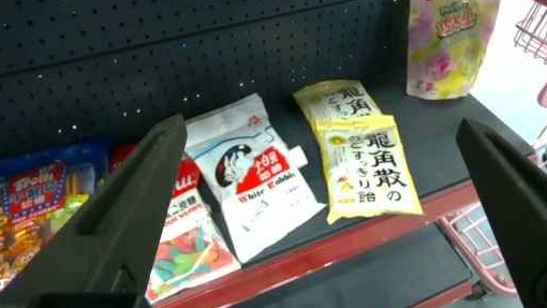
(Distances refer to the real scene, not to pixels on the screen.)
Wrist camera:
Q: Checking: how far is pixel (72, 190) from pixel (410, 31)?
A: 58.3 centimetres
Q: Pixel (410, 31) is less than 80 centimetres from camera, true? Reply YES or NO.
A: YES
Q: distance camera pixel (72, 190)
A: 51.5 centimetres
Q: I'd like to know the distance between pixel (416, 207) and pixel (460, 10).
A: 35.1 centimetres
